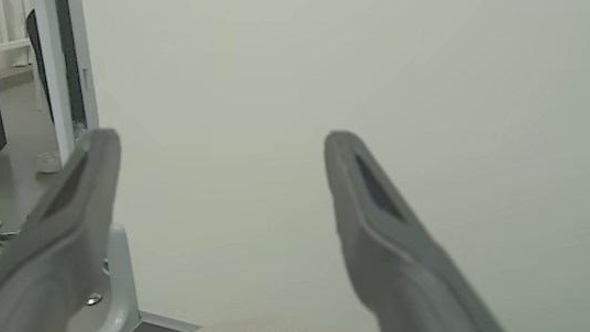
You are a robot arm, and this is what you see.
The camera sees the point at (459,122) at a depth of 62.5 centimetres.
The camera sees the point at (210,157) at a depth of 76.0 centimetres.
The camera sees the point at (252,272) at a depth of 80.5 centimetres.
